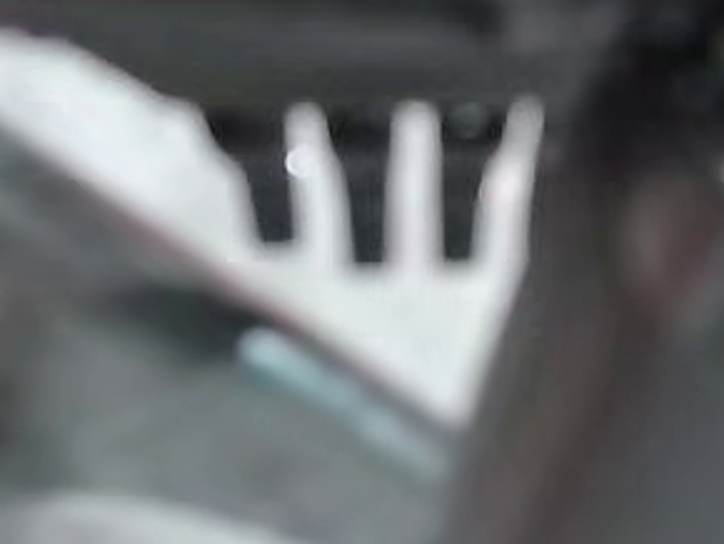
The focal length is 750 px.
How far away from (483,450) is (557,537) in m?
0.013

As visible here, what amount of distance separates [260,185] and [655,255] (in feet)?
0.246

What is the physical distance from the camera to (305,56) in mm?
84

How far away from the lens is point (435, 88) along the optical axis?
8.9cm

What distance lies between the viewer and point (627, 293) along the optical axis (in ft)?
0.234

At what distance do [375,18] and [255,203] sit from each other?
6.3 centimetres

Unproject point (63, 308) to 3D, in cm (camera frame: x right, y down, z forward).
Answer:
(-8.5, 1.1, 22.5)

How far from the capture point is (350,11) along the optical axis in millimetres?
76

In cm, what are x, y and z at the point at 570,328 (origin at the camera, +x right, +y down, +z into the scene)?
(2.0, 0.5, 7.1)

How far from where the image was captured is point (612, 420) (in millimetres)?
73

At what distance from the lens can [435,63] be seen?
8.3 cm

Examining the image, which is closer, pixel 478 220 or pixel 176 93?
pixel 176 93

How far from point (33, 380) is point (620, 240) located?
0.233 m

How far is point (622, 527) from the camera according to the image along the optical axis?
0.079 metres

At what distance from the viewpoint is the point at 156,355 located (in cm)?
22.9

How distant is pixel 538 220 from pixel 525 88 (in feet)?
0.052

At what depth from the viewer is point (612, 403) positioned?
73mm

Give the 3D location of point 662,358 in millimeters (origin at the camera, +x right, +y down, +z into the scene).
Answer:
(32, 9, 76)
